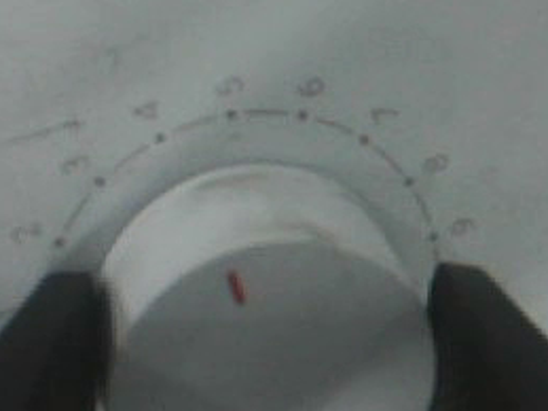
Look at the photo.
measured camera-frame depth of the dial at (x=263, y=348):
11.1 cm
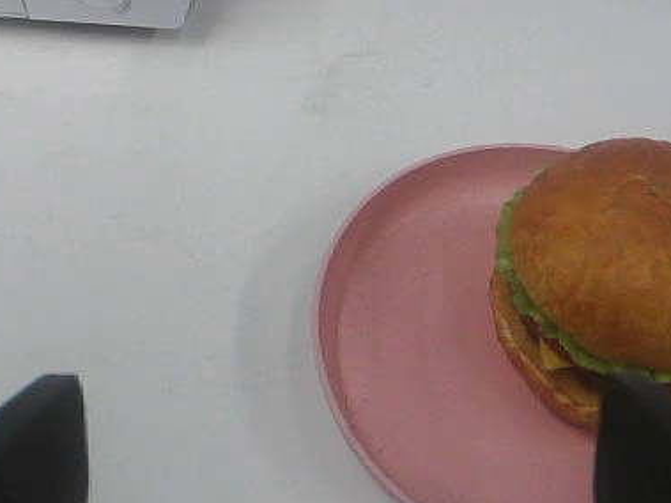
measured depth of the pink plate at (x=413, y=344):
40.5 cm
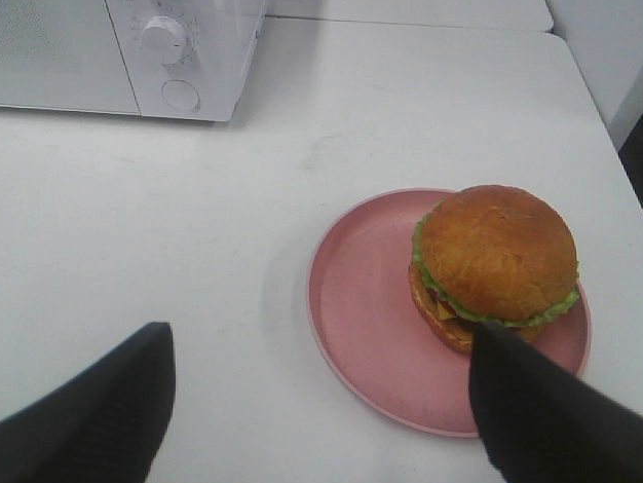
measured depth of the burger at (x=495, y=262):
32.6 cm
